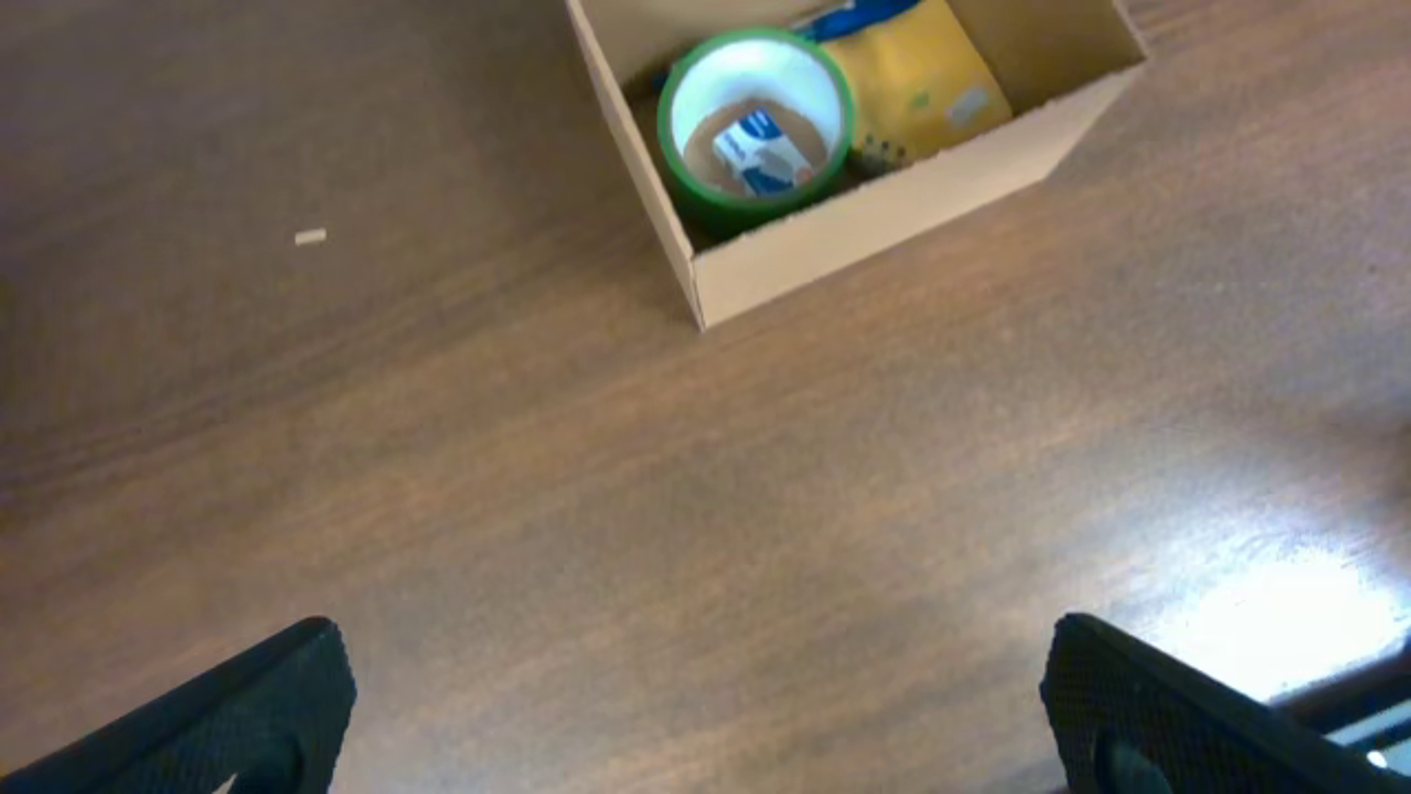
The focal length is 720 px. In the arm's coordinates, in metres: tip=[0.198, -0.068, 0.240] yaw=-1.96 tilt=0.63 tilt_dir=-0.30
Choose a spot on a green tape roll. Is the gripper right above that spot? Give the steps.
Green tape roll: pixel (752, 65)
Going straight down, the gripper lands at: (738, 558)
Error right in the picture ≈ 0.009 m
Error up in the picture ≈ 0.232 m
Picture right, in the arm's axes = (cos(yaw), sin(yaw)) = (cos(-1.96), sin(-1.96)) = (-0.379, -0.925)
Picture up, in the arm's axes = (-sin(yaw), cos(yaw)) = (0.925, -0.379)
Move = error right × picture right + error up × picture up = 0.009 × (-0.379, -0.925) + 0.232 × (0.925, -0.379) = (0.211, -0.096) m
New position = tip + move = (0.198, -0.068) + (0.211, -0.096) = (0.409, -0.164) m
Length of the move = √(0.211² + (-0.096)²) = 0.232 m
Lined up (within 0.02 m)? 0.232 ≥ 0.02, so no
